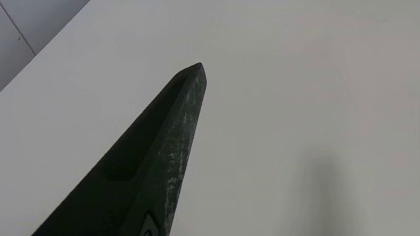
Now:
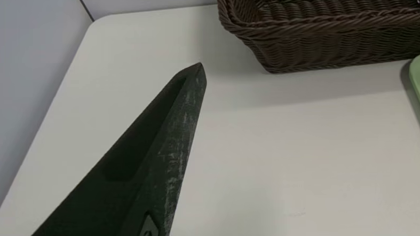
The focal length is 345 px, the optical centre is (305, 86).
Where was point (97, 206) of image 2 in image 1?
on the gripper
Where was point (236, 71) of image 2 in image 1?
out of view
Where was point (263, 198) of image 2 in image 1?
[350, 9]
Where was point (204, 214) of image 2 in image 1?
[292, 10]
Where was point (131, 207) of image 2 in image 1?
on the gripper
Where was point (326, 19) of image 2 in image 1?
out of view
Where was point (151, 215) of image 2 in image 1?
on the gripper
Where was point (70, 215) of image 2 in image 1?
on the gripper
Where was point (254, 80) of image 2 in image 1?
out of view
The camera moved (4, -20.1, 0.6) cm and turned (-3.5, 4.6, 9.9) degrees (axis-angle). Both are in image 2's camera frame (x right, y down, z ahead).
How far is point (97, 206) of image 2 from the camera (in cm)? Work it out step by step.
Same point in image 1: it moves with the camera, so can't triangulate
Depth by eye: about 6.6 cm
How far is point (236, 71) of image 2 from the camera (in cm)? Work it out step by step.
Same point in image 1: out of view, so can't triangulate
Depth by eye: about 43.2 cm
